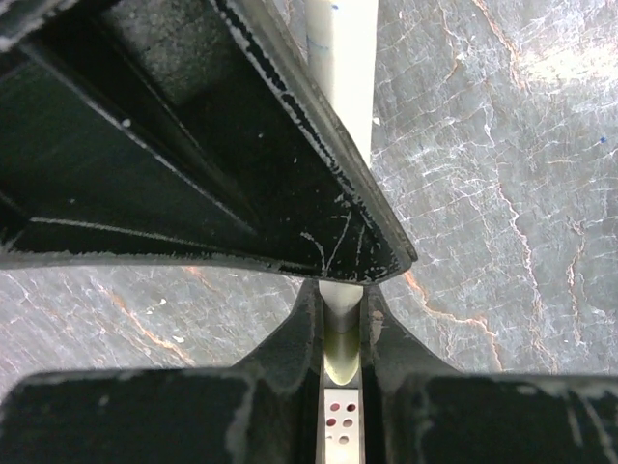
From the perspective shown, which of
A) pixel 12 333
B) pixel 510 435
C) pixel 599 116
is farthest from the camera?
pixel 12 333

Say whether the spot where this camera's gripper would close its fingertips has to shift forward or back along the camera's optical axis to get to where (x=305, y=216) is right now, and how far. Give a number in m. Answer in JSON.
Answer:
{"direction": "back", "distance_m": 0.063}

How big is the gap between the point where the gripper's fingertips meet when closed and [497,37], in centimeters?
15.9

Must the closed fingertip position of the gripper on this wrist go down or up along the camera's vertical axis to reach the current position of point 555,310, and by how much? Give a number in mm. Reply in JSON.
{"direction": "down", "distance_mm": 38}

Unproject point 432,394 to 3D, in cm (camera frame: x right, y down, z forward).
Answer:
(1.0, 1.3, 3.2)

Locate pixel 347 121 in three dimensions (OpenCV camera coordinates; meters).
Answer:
(0.007, -0.020, 0.075)

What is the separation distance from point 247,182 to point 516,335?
29.6 centimetres

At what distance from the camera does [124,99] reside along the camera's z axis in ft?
0.207

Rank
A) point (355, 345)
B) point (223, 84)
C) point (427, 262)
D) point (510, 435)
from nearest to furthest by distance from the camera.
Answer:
point (510, 435)
point (223, 84)
point (355, 345)
point (427, 262)

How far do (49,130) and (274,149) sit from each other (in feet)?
0.110

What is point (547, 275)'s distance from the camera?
272 mm

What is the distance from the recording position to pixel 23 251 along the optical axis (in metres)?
0.075

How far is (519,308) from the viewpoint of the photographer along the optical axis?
29.2 centimetres

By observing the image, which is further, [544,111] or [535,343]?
[535,343]

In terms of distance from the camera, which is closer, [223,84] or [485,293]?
[223,84]

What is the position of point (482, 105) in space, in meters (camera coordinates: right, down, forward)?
(0.098, -0.071, 0.227)

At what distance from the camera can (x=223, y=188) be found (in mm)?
79

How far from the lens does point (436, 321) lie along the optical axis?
318mm

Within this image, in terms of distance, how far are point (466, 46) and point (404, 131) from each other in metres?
0.057

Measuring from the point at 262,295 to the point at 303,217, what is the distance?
275 mm

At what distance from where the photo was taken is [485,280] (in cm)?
28.7

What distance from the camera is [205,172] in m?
0.076

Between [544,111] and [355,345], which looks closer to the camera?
[355,345]

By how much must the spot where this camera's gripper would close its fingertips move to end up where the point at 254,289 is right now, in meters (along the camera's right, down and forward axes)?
(-0.057, 0.028, 0.203)

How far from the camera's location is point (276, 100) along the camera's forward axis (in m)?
0.067

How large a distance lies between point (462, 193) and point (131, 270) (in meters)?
0.283

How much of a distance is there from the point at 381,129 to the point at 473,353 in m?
0.198
